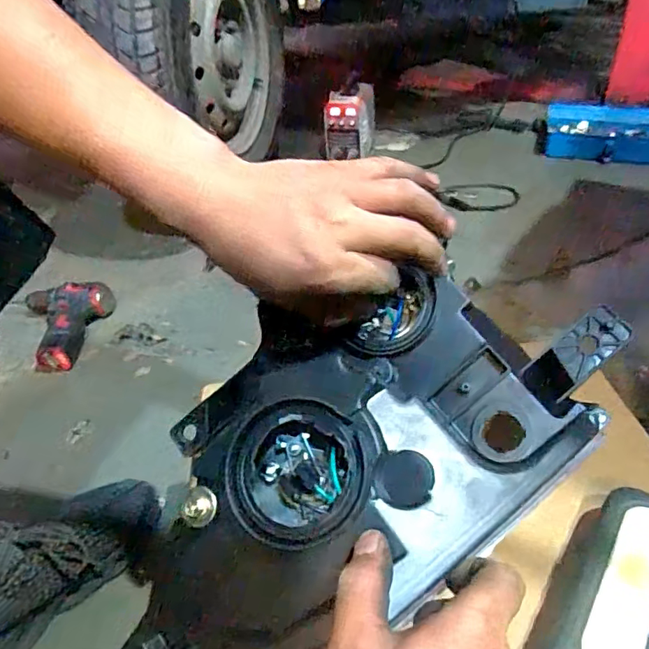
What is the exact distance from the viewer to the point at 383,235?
0.293 meters

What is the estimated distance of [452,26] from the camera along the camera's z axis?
2.053 metres

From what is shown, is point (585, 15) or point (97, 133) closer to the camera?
point (97, 133)

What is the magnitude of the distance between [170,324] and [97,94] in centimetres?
72.1

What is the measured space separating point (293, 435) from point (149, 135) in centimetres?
18.5

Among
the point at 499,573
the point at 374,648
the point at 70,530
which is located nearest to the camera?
the point at 374,648

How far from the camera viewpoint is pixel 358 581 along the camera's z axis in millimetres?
223

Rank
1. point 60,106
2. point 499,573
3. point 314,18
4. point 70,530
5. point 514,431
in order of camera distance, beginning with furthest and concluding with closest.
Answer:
1. point 314,18
2. point 70,530
3. point 514,431
4. point 60,106
5. point 499,573

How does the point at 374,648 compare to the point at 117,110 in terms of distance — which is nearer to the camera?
the point at 374,648

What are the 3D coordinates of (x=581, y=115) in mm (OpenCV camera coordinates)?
(809, -649, 1565)

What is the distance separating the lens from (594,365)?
1.106 ft

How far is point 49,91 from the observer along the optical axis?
0.937 feet

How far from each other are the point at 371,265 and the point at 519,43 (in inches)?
83.82

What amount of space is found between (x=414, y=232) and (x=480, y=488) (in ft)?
0.498

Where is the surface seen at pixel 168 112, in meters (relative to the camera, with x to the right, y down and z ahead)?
(-0.086, -0.118, 0.313)

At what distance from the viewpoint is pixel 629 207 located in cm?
130.9

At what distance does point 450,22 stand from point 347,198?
6.927 ft

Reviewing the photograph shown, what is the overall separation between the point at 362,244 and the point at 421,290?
0.089m

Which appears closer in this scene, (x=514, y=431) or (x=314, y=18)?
(x=514, y=431)

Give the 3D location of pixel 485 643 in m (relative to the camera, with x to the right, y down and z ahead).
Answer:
(0.065, 0.130, 0.191)

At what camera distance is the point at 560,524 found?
381mm

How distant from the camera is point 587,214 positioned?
133.8 centimetres

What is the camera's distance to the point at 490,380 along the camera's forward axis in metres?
0.334
